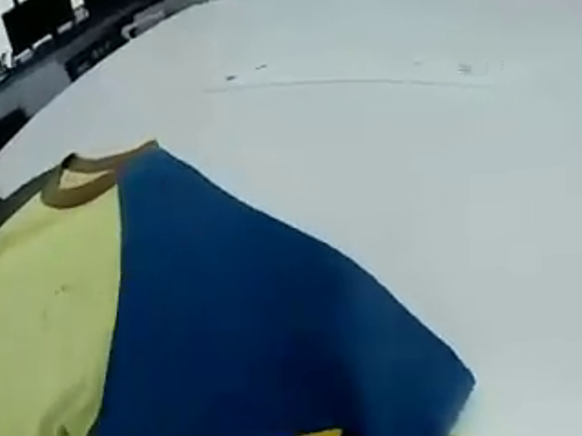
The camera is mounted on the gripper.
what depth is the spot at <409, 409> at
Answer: 4.1in
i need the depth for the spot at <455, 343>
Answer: 5.2in
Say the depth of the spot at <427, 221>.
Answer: 7.1in
